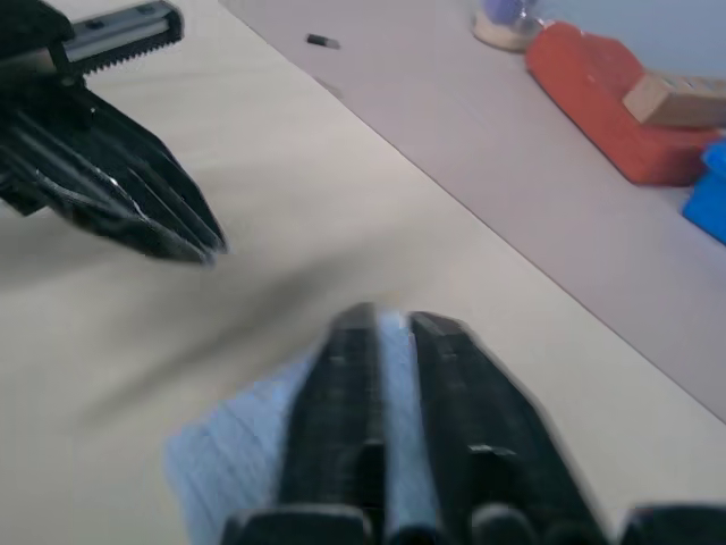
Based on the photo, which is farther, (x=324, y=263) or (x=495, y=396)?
(x=324, y=263)

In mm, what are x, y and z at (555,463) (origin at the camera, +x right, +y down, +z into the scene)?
(28, 27, 63)

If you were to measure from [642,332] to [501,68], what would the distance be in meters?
0.343

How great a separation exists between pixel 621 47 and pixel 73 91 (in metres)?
0.531

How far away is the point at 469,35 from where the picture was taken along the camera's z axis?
0.536m

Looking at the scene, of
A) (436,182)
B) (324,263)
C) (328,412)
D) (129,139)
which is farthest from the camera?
(436,182)

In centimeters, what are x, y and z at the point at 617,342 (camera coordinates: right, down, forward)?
(15.0, 4.1, 25.8)

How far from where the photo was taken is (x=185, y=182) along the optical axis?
12.7cm

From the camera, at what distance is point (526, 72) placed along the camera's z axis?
49.7 cm

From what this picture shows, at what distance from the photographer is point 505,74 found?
48.4 centimetres

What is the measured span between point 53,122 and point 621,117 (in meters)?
0.413

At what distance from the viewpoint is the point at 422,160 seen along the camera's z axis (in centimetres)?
34.8

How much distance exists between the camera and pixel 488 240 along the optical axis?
299mm

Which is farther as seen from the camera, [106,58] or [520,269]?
[520,269]

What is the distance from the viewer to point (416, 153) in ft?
1.157

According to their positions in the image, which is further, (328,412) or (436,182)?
(436,182)

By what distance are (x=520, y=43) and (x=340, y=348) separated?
0.558 m

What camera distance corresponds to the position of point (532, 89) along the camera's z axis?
47.2 centimetres

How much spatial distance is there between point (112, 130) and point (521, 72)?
1.575 feet

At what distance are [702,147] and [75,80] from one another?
447mm

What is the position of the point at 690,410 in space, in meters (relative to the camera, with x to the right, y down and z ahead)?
(0.175, 0.073, 0.235)

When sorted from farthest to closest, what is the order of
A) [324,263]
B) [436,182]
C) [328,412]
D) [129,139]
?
[436,182], [324,263], [129,139], [328,412]

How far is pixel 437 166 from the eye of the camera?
1.136 ft
